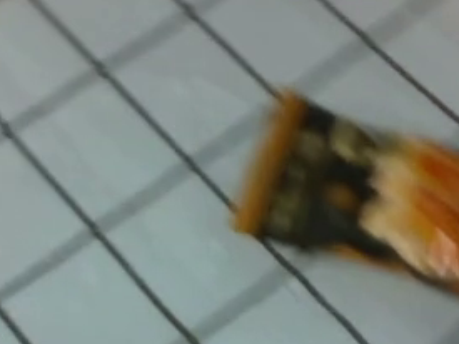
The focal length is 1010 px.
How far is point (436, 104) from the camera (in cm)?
33.6
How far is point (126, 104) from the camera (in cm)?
33.7
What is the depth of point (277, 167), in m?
0.31
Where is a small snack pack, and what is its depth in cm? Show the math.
Position in the image: (409, 206)
Edges: (376, 263), (416, 139)
Apparent size = √((416 - 376)² + (263 - 139)²) = 130 px
Real size ≈ 4.1 cm
Distance from the camera = focal length × real size / apparent size = 1010 × 4.1 / 130 = 31.9 cm
